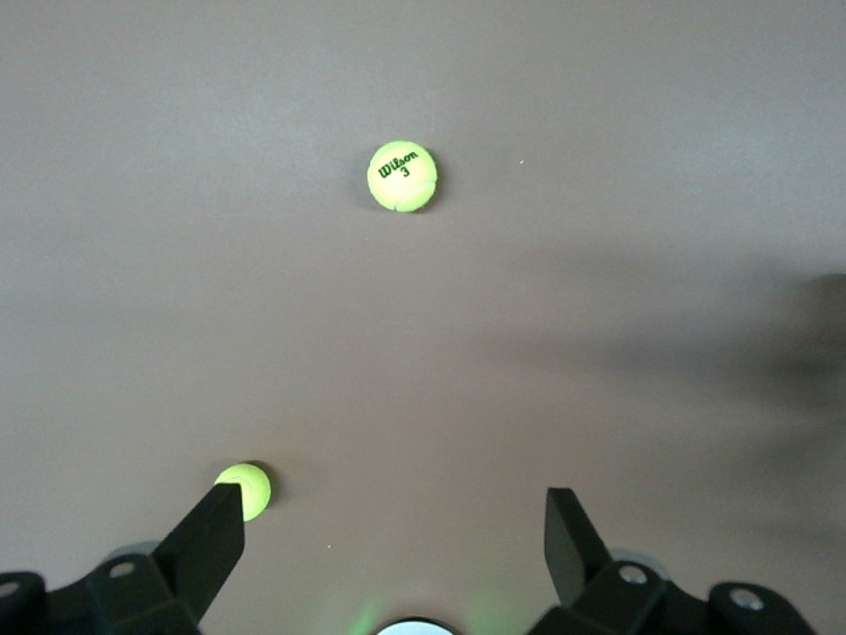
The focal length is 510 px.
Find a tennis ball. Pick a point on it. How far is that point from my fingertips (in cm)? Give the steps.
Where the fingertips would meet: pixel (395, 517), depth ~ 16.4 cm
Tennis ball: pixel (401, 172), depth ~ 48.6 cm
Forward = object depth - fingertip depth = 48.6 - 16.4 = 32.2 cm
Right of the fingertips ~ -1.4 cm
Down from the fingertips ~ -20.5 cm
Straight-line distance = sqrt(forward**2 + right**2 + down**2) = sqrt(32.2**2 + (-1.4)**2 + (-20.5)**2) = 38.2 cm
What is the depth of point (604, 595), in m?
0.102
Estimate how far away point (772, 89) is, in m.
0.496
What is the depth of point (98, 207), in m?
0.575
